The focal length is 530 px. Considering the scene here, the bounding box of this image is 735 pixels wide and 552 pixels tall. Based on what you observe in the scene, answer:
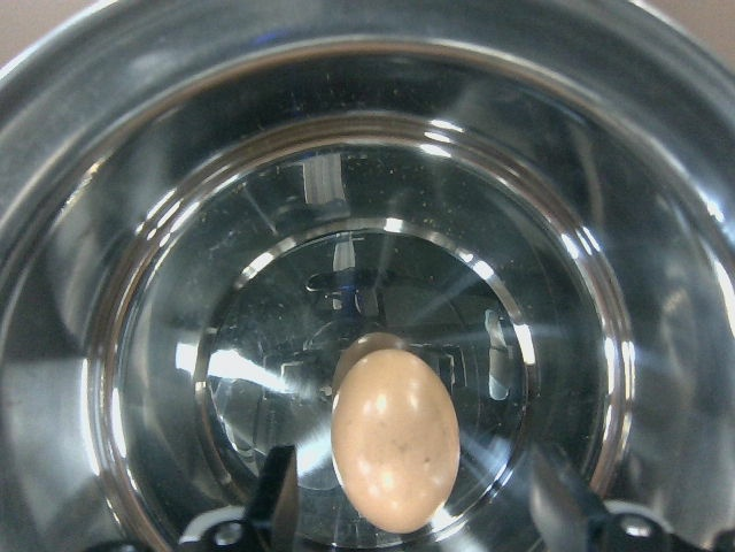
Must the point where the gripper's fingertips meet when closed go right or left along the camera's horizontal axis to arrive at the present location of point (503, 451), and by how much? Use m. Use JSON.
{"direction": "right", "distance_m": 0.041}

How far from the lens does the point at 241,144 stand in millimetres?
171

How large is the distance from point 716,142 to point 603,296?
73 mm

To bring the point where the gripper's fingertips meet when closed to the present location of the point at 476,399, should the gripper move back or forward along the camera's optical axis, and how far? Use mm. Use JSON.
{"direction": "forward", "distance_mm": 51}

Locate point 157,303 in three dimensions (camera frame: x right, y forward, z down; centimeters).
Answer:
(-7.5, 18.5, 1.0)

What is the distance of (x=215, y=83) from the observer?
13.6 centimetres

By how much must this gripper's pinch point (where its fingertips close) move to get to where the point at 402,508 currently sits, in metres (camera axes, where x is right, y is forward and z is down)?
(-0.002, 0.010, 0.017)

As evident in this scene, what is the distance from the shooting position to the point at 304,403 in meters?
0.21

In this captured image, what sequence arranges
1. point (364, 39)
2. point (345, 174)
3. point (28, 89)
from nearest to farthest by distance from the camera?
point (28, 89) < point (364, 39) < point (345, 174)

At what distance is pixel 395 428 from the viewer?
0.17 meters

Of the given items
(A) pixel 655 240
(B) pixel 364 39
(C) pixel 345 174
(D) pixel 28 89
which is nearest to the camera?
(D) pixel 28 89

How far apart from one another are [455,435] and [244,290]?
9.4 cm

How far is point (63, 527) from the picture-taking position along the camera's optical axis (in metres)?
0.15

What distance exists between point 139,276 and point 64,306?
0.03 metres

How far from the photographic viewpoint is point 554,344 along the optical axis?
0.20 meters

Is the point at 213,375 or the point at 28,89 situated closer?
the point at 28,89

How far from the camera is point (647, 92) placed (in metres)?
0.13

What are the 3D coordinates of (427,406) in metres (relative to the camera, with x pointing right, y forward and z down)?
(0.018, 0.174, 0.043)

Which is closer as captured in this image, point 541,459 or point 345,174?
point 541,459

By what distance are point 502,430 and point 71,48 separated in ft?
0.62

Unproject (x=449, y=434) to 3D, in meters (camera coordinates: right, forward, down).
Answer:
(0.026, 0.178, 0.053)

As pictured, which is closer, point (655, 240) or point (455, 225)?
point (655, 240)

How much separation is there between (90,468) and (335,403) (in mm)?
81

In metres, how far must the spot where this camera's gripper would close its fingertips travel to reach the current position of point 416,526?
0.03

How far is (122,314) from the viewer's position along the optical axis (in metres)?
0.18

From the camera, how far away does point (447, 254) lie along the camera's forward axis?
8.18 inches
